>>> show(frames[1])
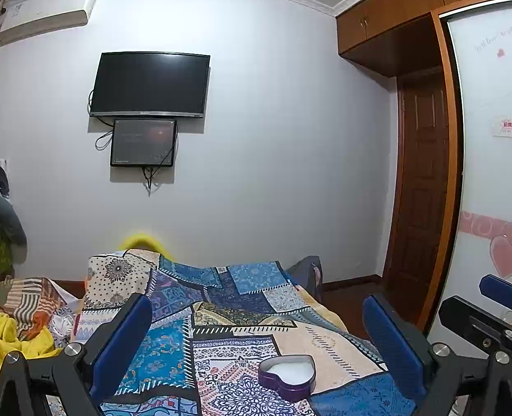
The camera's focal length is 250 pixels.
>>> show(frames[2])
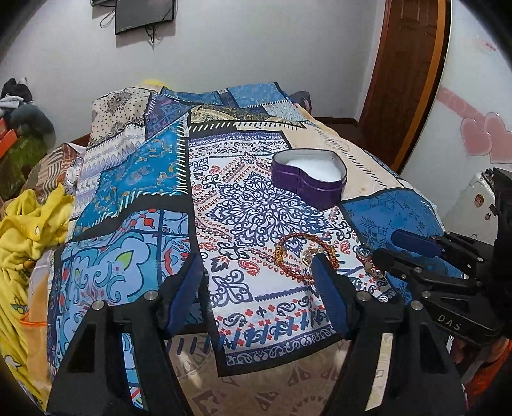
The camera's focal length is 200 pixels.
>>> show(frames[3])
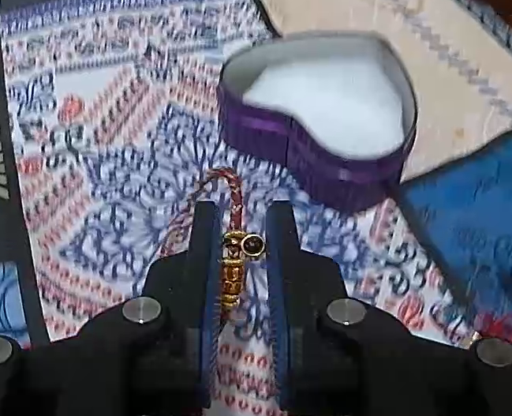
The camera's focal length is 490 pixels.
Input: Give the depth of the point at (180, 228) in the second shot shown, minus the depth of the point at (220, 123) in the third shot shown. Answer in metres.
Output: -0.07 meters
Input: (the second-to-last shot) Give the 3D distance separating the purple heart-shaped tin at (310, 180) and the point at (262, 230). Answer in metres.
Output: ~0.08 meters
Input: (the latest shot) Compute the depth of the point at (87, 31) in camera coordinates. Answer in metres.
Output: ~0.26 meters
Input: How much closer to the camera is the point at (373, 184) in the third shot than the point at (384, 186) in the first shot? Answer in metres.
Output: 1.91 meters
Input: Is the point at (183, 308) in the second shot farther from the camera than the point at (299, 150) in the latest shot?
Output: No
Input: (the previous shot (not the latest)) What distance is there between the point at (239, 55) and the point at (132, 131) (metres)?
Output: ~1.16 meters
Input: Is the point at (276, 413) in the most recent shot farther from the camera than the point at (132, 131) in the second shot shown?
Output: No
